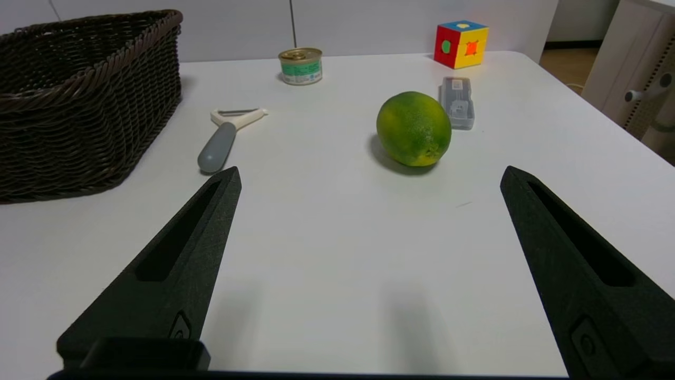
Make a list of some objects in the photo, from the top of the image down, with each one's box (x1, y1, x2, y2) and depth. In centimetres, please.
dark brown wicker basket: [0, 10, 182, 203]; 26.6 cm
colorful toy cube: [433, 21, 489, 69]; 52.4 cm
small tin can: [278, 48, 322, 85]; 49.4 cm
clear plastic case: [440, 77, 475, 130]; 43.2 cm
green citrus fruit: [377, 91, 451, 166]; 29.6 cm
vegetable peeler: [198, 108, 268, 173]; 33.6 cm

